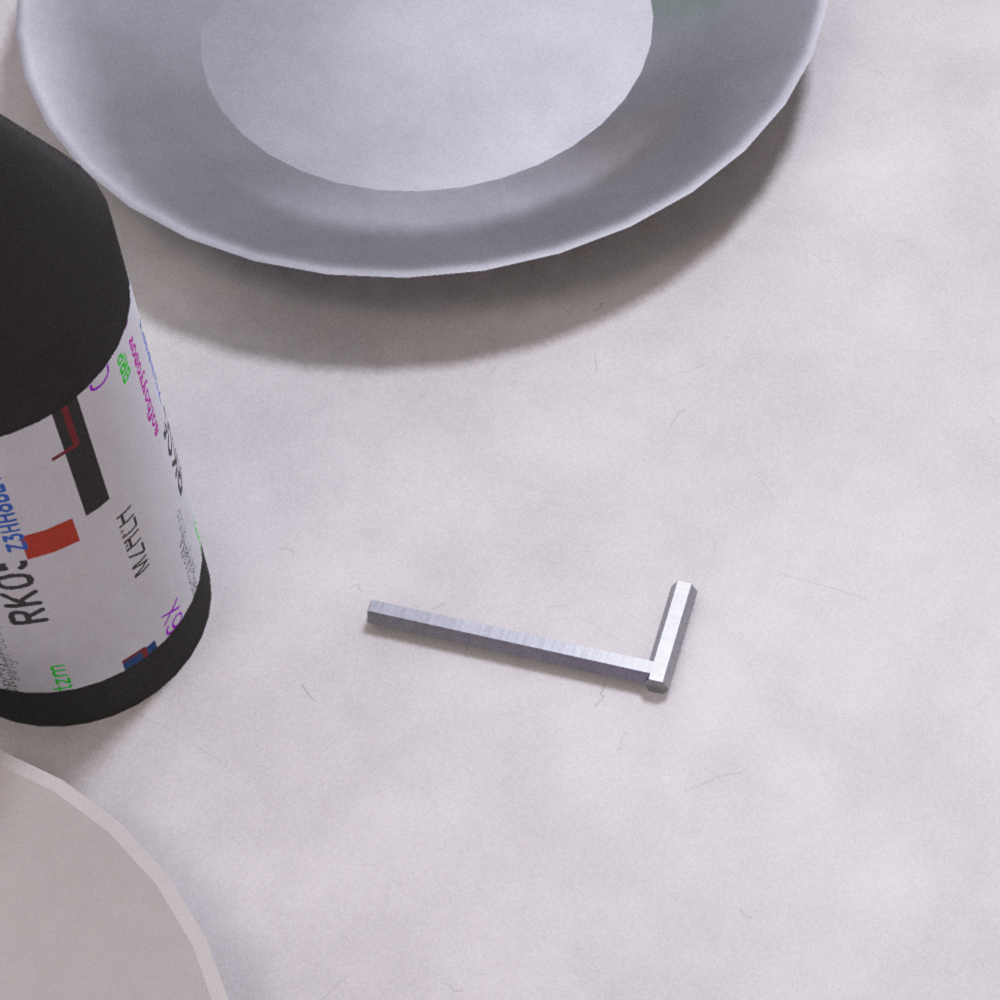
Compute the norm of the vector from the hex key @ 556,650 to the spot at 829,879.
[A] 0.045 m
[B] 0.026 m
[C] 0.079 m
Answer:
C
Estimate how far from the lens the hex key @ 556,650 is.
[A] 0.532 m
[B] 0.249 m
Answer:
A
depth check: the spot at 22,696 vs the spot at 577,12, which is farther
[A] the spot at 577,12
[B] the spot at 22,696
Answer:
A
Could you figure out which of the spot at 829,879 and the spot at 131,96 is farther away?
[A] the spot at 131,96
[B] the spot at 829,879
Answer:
A
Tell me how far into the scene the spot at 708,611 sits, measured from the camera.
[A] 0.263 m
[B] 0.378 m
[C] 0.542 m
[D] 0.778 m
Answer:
C
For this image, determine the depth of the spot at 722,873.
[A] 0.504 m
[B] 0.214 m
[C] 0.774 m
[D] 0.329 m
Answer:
A
